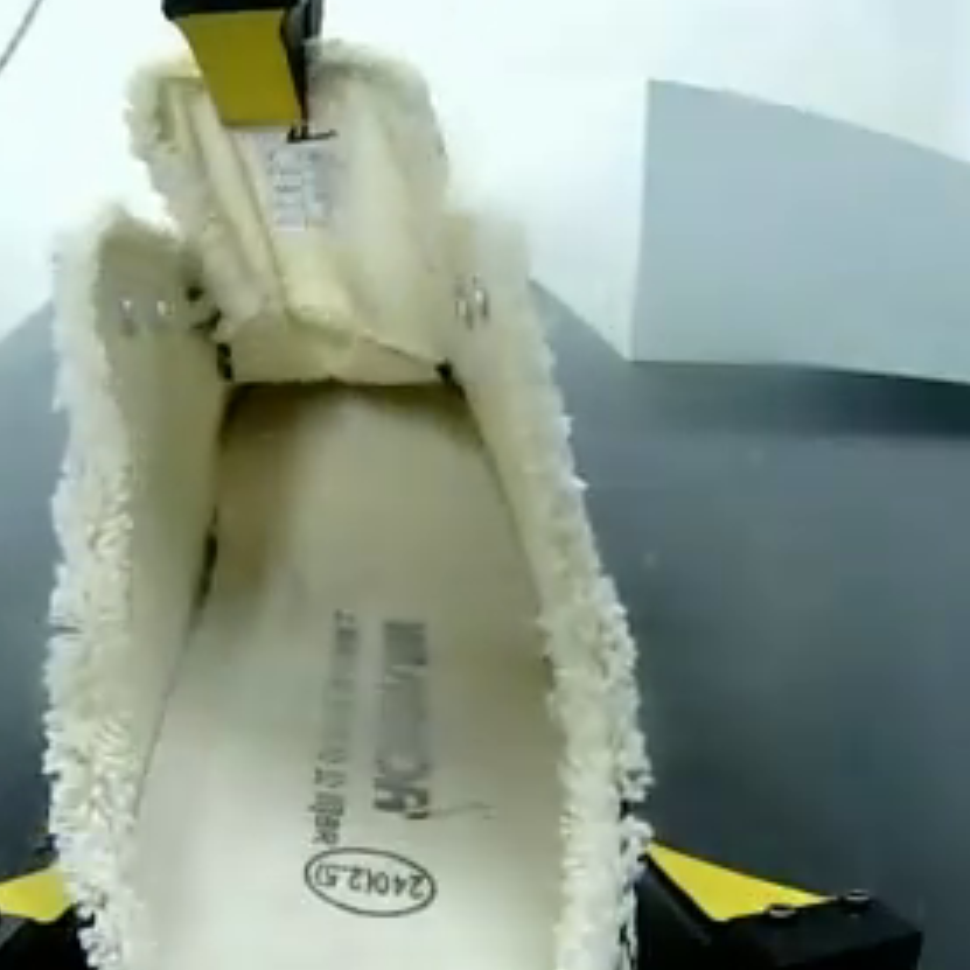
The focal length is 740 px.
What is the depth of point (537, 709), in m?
0.123
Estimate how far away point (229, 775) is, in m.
0.109
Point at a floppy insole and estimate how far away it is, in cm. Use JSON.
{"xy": [351, 856], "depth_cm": 9.8}
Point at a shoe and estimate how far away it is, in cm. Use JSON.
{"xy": [351, 768], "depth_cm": 11.3}
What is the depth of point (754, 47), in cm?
100.5
